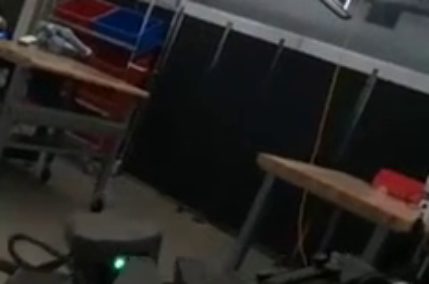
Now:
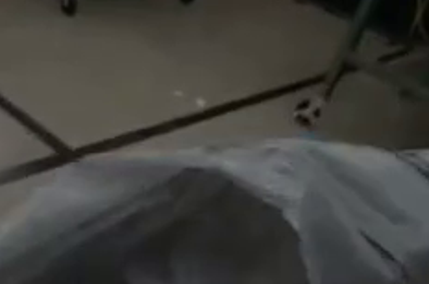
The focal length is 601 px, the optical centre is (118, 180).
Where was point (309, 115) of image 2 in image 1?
out of view
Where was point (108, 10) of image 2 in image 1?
[20, 211]
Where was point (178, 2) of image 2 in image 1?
[88, 210]
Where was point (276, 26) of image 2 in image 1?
[174, 240]
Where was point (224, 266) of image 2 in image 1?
moved
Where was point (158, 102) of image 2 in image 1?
out of view
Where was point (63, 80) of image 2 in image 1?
out of view
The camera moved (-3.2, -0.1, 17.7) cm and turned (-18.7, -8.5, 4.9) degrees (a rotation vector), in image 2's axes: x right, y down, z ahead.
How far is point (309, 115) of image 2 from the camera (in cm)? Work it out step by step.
Same point in image 1: out of view, so can't triangulate
Estimated depth ≈ 296.5 cm
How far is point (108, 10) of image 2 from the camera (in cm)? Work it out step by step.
Same point in image 1: (20, 211)
Lens distortion: small
Corrected for the turn = (20, 211) rotated by (18.7, 8.5, -4.9) degrees = (103, 16)
Shift in y = 16 - 10 = 6 px, too small to triangulate
Estimated depth ≈ 372.7 cm
